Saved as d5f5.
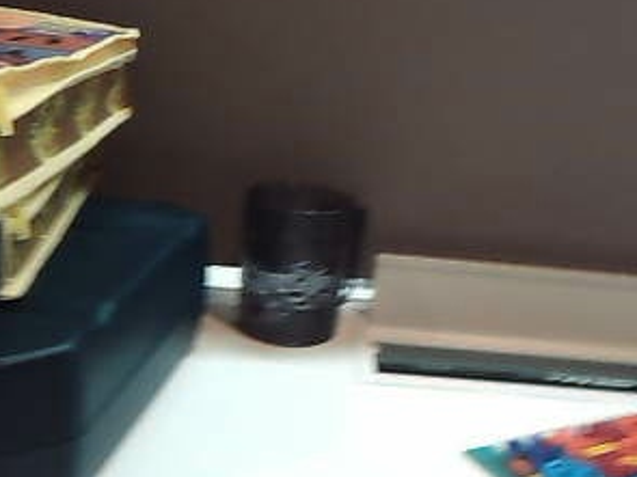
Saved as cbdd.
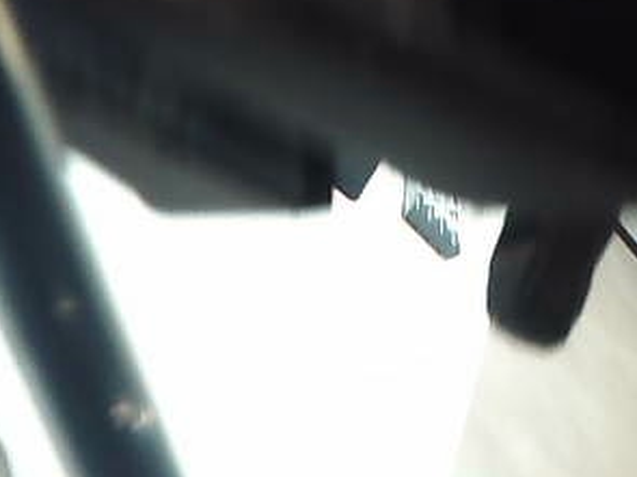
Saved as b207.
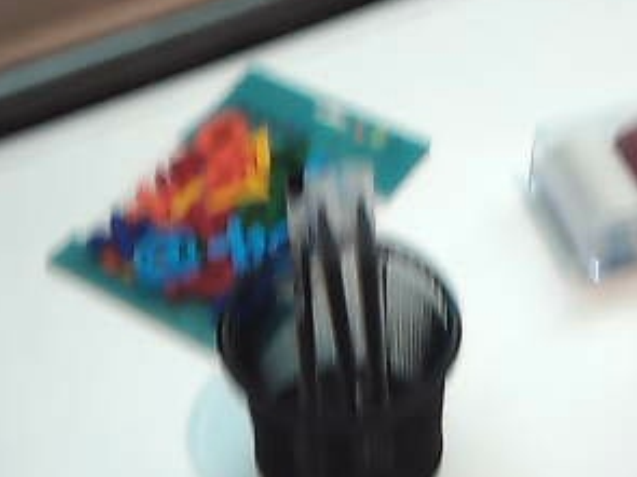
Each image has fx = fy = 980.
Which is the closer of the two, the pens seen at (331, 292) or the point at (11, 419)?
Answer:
The pens seen at (331, 292).
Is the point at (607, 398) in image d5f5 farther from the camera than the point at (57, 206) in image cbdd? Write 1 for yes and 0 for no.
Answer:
1
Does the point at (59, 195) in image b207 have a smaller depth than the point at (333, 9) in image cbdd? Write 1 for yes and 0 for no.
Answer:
0
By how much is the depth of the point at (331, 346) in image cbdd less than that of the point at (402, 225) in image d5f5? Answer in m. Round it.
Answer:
0.14 m.
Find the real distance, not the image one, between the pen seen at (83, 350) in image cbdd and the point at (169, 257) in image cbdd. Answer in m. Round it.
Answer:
0.47 m.
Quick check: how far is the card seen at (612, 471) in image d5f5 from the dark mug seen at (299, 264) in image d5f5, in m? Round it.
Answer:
0.25 m.
